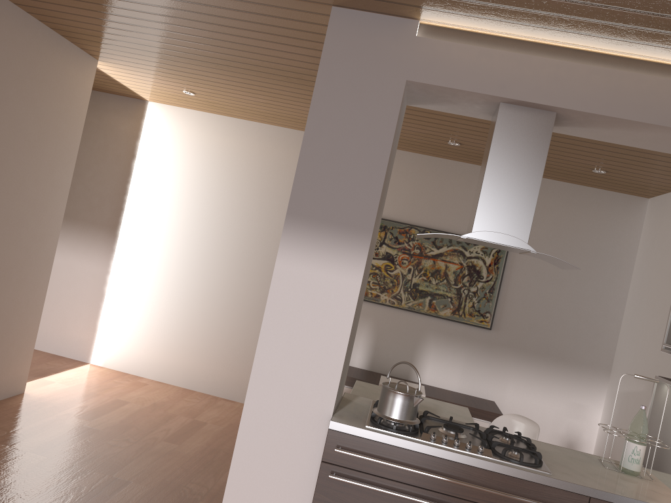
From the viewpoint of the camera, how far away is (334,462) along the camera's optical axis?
2.49 meters

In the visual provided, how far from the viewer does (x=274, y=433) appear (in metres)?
2.60

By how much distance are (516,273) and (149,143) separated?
3788 mm

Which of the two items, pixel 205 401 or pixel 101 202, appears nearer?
pixel 205 401

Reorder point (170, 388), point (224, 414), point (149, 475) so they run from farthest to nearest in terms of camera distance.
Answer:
1. point (170, 388)
2. point (224, 414)
3. point (149, 475)

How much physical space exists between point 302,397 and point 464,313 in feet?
10.1

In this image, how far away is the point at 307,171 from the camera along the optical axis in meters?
2.62

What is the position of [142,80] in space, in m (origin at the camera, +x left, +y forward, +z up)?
(1.65, 4.96, 1.46)

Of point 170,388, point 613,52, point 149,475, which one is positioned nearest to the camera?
point 613,52

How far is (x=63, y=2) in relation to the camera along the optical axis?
3.40 meters

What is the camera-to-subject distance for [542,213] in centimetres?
533

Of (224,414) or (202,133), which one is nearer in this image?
(224,414)

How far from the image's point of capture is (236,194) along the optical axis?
570 cm

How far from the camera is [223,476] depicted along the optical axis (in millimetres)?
3869

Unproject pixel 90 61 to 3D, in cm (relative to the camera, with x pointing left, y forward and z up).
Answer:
(190, 452, 148)

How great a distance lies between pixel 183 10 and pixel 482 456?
8.73ft

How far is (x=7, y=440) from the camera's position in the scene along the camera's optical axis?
3.69 metres

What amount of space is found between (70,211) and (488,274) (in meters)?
4.19

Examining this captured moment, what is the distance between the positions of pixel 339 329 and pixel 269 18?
161 cm

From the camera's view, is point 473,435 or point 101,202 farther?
point 101,202

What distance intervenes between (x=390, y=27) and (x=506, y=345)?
3.57 metres

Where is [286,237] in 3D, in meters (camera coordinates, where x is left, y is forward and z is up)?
(0.22, 2.62, 0.06)

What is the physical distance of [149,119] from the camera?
5.83m
